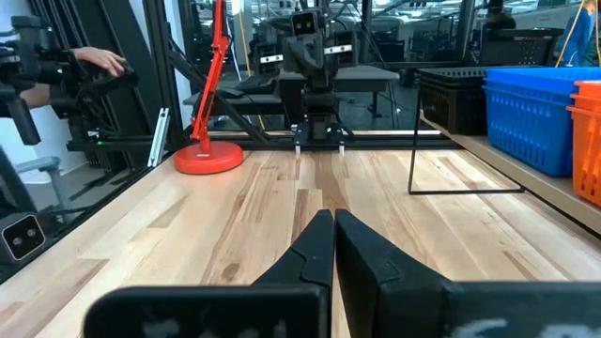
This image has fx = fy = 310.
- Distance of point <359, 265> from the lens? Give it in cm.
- 7.2 cm or so.
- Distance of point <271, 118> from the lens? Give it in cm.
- 115.5 cm or so.
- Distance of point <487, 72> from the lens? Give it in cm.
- 29.1 cm or so.
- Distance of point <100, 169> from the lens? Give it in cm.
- 277.3 cm or so.
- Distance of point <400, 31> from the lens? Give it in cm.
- 339.2 cm or so.
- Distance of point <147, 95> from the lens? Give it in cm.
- 286.8 cm or so.
